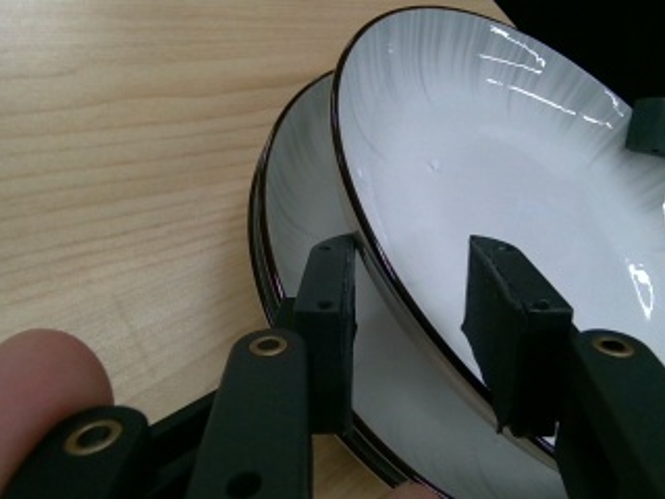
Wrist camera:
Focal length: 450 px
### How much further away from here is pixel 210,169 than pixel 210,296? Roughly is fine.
roughly 24 mm

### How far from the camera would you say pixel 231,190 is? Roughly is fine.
roughly 173 mm

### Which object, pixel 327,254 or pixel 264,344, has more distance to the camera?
pixel 327,254

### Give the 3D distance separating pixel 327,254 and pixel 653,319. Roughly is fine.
roughly 160 mm

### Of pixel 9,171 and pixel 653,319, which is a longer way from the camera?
pixel 653,319

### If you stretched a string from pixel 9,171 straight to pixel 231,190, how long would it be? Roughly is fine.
roughly 66 mm

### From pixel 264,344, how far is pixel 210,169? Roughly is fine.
roughly 117 mm

